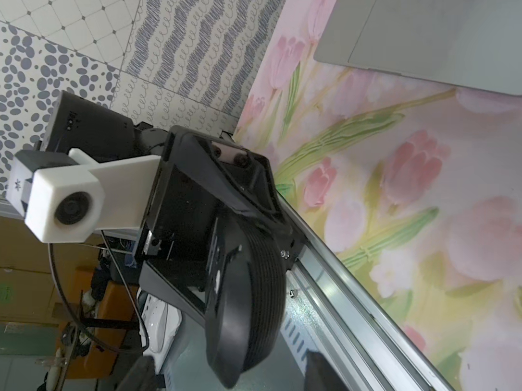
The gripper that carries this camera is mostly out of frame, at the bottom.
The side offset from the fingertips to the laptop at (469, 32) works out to 22.1 cm right.
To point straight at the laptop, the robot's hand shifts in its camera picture up.
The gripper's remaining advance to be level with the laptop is 26.5 cm.
